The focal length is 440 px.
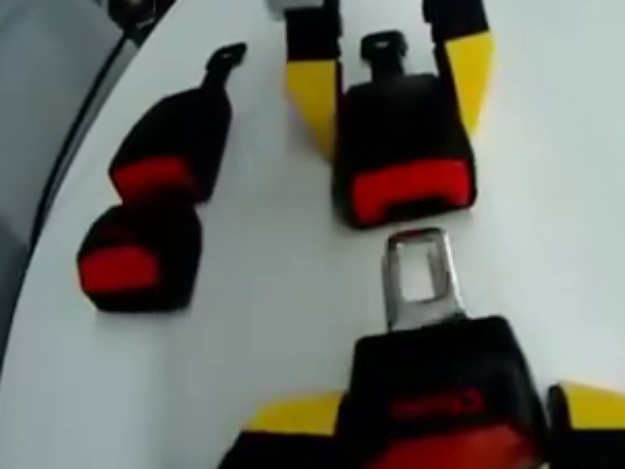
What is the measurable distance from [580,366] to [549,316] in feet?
0.069

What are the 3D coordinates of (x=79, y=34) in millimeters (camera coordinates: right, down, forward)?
(-221, -165, 325)

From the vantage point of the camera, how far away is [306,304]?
0.528 feet

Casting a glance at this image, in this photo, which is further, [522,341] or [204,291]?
[204,291]

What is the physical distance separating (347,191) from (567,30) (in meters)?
0.204

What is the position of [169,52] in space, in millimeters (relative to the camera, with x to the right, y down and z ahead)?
(-130, -147, 339)

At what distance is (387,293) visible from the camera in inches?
5.79

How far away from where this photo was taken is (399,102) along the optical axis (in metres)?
0.171

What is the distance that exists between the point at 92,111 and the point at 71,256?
0.145 m

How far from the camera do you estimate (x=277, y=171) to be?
209 millimetres

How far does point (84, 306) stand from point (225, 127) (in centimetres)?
11.7

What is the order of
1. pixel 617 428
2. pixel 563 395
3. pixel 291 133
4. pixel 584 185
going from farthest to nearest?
1. pixel 291 133
2. pixel 584 185
3. pixel 563 395
4. pixel 617 428

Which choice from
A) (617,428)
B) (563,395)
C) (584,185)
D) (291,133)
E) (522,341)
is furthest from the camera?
(291,133)

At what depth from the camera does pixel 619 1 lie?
9.60 inches

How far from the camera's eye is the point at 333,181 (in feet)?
0.636

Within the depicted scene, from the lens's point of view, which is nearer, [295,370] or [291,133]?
[295,370]

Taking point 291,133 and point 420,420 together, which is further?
point 291,133

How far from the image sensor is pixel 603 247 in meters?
0.138

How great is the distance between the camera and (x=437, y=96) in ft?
0.548

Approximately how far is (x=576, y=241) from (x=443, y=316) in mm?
62

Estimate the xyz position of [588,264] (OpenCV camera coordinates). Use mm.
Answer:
(99, 13, 136)

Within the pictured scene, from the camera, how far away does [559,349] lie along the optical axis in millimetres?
123

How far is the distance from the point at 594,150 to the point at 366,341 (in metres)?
0.136
